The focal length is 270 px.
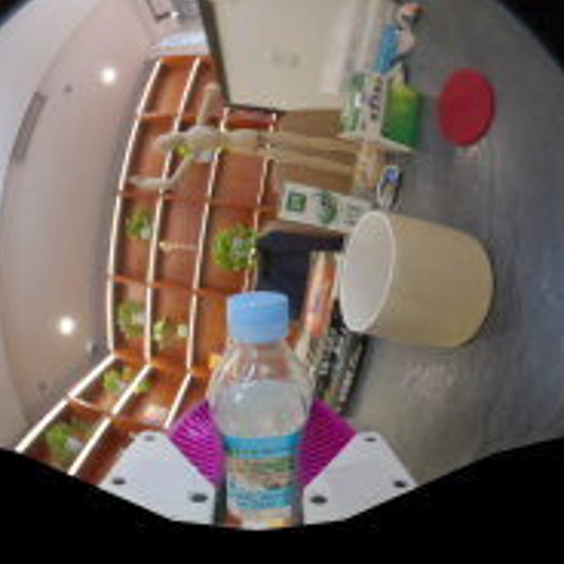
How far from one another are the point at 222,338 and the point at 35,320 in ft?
5.90

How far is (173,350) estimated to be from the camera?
2590 millimetres

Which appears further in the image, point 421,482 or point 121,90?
point 121,90

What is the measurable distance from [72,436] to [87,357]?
1189 mm

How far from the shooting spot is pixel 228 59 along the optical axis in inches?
27.81

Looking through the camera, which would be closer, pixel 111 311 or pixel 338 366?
pixel 338 366

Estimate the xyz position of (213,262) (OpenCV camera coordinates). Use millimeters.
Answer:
(-631, -186, 2407)

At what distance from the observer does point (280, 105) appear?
108.4 cm

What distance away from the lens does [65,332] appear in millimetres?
1787

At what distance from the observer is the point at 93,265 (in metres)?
2.12

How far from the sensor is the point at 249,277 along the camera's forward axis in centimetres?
243.1

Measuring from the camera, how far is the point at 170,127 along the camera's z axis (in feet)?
6.97

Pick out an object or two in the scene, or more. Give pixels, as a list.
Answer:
- plastic water bottle [262, 412]

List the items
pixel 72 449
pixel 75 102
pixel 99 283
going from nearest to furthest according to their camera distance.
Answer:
pixel 72 449 < pixel 75 102 < pixel 99 283

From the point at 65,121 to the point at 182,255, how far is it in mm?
1675

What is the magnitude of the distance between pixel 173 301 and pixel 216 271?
0.54 meters

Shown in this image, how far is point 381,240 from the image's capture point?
0.17 m

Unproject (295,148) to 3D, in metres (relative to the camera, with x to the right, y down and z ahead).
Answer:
(0.023, -0.189, 0.347)
